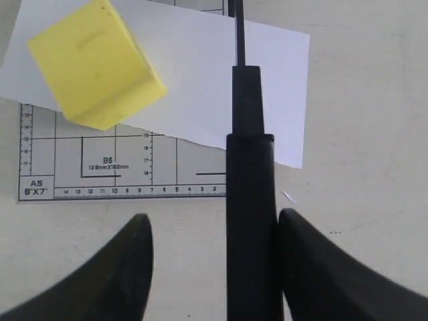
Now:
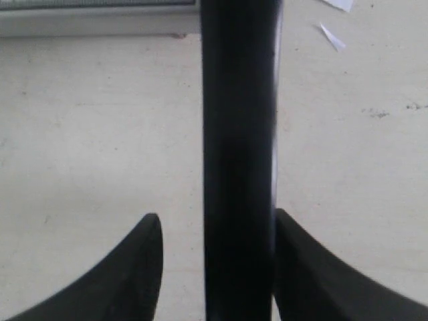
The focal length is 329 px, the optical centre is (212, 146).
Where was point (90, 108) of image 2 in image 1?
[169, 231]
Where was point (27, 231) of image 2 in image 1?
hidden
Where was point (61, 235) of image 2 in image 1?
[150, 303]
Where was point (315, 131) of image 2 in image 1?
hidden
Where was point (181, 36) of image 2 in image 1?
[216, 196]
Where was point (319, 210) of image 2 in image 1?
hidden
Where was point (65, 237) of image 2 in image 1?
[152, 304]
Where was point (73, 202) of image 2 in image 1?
[158, 283]
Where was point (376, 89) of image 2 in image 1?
[314, 223]
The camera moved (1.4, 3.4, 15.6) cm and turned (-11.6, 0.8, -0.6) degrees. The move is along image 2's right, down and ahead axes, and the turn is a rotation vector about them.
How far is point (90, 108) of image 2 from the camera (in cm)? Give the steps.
Match in image 1: (169, 231)
Lens distortion: small
With the camera's turn undone = (169, 231) rotated by (11.6, -0.8, 0.6) degrees = (165, 162)
Shift in x = 165 - 90 = 75 px
Pixels from centre = 165 - 212 = -47 px
Depth = (focal length * move right - pixels from centre * move ahead) / shift = (329 * 1.4 - (-47) * 15.6) / 75 = (460.6 - (-733.2)) / 75 = 1193.8 / 75 = 15.9 cm
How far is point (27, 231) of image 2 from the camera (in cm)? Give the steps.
Match in image 1: hidden, so can't triangulate
Depth: about 16.6 cm
